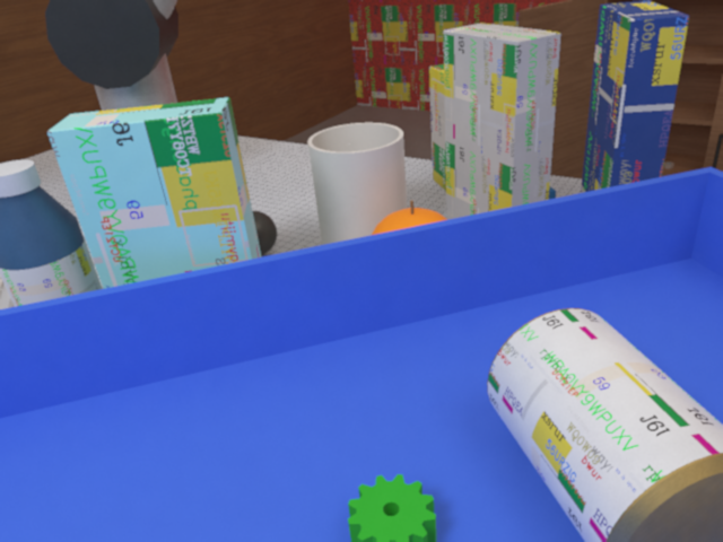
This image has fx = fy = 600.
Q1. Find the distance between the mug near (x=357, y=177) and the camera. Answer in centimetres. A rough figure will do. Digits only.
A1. 46

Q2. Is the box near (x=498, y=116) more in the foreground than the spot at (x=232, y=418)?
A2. no

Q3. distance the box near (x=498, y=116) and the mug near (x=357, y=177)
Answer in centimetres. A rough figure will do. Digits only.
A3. 12

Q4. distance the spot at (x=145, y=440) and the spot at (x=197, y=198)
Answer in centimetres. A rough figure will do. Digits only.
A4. 15

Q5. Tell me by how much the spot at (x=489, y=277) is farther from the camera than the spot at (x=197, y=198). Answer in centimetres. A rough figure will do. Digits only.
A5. 6

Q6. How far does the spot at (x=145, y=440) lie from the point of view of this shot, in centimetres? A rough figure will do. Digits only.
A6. 35

